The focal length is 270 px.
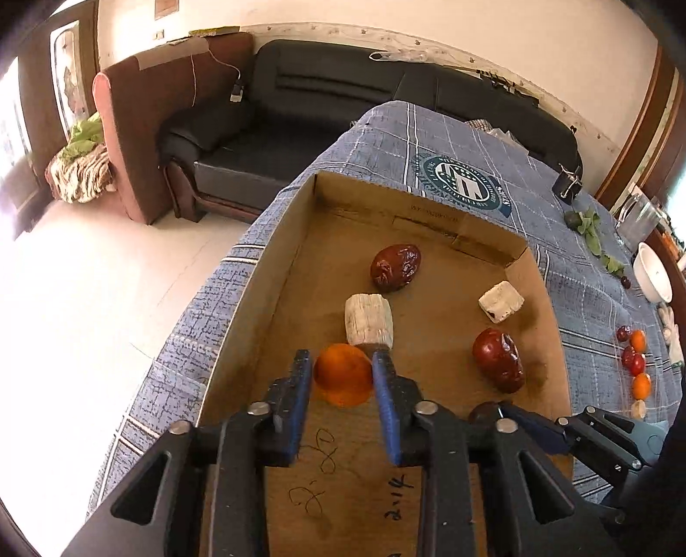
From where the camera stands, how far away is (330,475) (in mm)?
108

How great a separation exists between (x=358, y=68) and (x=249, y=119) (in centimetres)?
59.9

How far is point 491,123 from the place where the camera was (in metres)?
0.97

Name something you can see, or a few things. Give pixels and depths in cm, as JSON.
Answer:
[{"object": "wrinkled shiny red date", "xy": [499, 360], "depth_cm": 13.8}, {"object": "cardboard box", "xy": [240, 325], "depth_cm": 11.8}, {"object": "chalky white cylinder chunk", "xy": [368, 320], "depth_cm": 13.8}, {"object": "smooth round orange fruit", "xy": [343, 380], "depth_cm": 11.5}]

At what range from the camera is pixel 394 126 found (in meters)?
0.40

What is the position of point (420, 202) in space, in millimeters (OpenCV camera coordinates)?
(61, -60, 199)

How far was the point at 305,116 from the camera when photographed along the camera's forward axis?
115.5 cm

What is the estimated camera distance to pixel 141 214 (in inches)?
42.98

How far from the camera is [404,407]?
0.08 m

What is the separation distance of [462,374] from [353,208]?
14.7 cm

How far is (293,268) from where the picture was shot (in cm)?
17.8

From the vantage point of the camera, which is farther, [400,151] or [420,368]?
[400,151]

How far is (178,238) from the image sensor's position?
46.06 inches

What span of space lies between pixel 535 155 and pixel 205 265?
1675 millimetres

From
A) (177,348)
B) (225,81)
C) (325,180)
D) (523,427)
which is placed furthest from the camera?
(225,81)

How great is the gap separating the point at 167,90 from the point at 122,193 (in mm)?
583

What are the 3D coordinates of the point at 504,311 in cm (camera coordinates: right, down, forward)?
(11.6, 2.3, 16.6)

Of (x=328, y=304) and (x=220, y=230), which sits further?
(x=220, y=230)
